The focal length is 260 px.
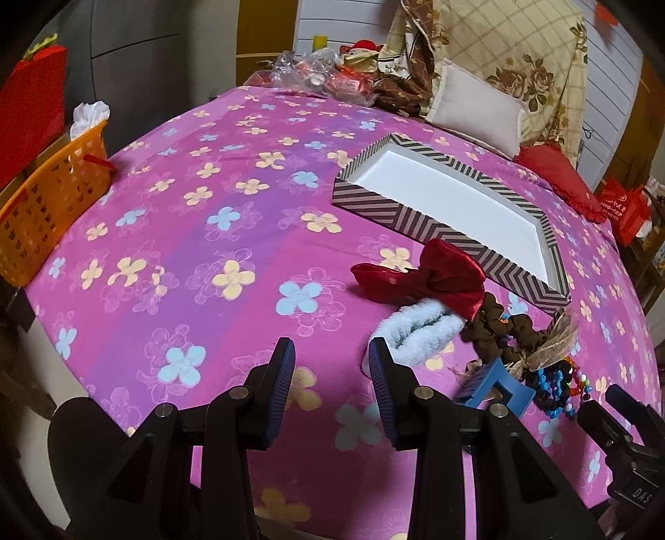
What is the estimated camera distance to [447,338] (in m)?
0.164

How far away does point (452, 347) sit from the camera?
203mm

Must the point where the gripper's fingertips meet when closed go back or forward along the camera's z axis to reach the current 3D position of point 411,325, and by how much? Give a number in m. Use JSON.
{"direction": "forward", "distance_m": 0.034}

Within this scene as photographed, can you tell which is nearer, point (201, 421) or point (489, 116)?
point (201, 421)

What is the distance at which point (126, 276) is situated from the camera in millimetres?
200

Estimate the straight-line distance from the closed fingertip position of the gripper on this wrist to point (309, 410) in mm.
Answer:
65

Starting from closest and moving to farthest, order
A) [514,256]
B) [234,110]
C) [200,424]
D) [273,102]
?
[200,424] → [514,256] → [234,110] → [273,102]

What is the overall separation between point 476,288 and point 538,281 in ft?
0.519

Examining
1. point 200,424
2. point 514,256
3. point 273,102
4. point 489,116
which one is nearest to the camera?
point 200,424

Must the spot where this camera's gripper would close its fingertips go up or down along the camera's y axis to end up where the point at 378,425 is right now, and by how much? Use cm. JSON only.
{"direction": "down", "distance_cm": 6.9}

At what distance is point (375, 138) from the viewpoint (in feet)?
1.556

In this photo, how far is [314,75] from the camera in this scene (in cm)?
74.8

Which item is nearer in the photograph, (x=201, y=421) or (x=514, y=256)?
(x=201, y=421)

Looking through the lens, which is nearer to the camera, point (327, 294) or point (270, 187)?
point (327, 294)

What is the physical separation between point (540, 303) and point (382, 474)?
265 mm

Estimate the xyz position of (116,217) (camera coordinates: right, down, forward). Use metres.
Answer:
(-0.297, -0.086, 0.250)

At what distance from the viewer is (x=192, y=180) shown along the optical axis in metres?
0.310

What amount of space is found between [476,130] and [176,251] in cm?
101.4

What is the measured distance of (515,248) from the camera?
0.307 m

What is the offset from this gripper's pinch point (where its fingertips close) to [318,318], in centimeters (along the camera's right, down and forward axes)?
(-1.1, -0.3, 7.6)

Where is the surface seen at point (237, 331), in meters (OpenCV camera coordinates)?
(-0.075, 0.041, 0.189)

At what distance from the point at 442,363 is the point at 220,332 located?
18.3 cm

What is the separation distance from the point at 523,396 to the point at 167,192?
454 mm

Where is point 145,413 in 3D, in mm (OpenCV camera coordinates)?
(-140, 101, 133)

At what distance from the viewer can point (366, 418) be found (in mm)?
160

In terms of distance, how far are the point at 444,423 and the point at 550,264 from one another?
377mm

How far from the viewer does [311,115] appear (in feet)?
1.750
